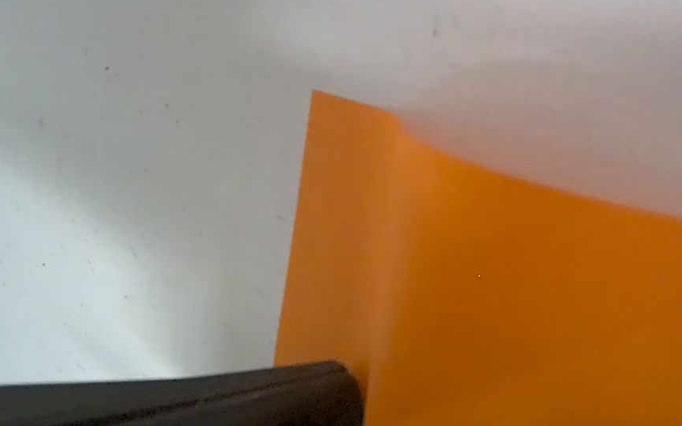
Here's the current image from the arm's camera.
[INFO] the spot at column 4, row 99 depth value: 23.8 centimeters
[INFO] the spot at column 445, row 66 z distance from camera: 10.1 centimeters
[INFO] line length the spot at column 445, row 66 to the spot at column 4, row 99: 20.0 centimeters
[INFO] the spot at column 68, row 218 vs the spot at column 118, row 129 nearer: the spot at column 118, row 129
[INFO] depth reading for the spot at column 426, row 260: 10.2 centimeters
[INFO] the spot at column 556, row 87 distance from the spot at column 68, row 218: 18.1 centimeters
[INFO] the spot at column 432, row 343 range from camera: 10.2 centimeters
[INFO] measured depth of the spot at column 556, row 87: 8.7 centimeters
